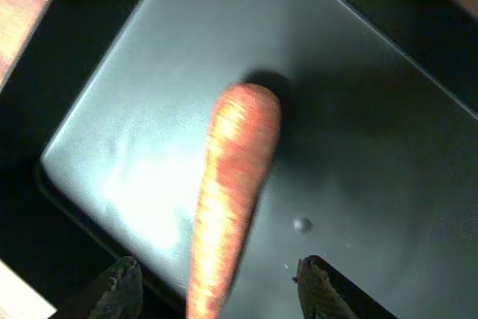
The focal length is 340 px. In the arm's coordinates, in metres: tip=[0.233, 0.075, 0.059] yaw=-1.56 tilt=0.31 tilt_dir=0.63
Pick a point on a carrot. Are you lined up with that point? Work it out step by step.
Carrot: pixel (245, 125)
Spot straight below the gripper: (233, 218)
Error right in the picture ≈ 0.004 m
Error up in the picture ≈ 0.038 m
Picture right, in the arm's axes = (cos(yaw), sin(yaw)) = (cos(-1.56), sin(-1.56)) = (0.011, -1.000)
Picture up, in the arm's axes = (-sin(yaw), cos(yaw)) = (1.000, 0.011)
Move = error right × picture right + error up × picture up = 0.004 × (0.011, -1.000) + 0.038 × (1.000, 0.011) = (0.038, -0.004) m
Goal = tip + move = (0.233, 0.075) + (0.038, -0.004) = (0.271, 0.071) m
Distance to move = √(0.038² + (-0.004)²) = 0.038 m
Lined up (within 0.02 m)? 0.038 ≥ 0.02, so no
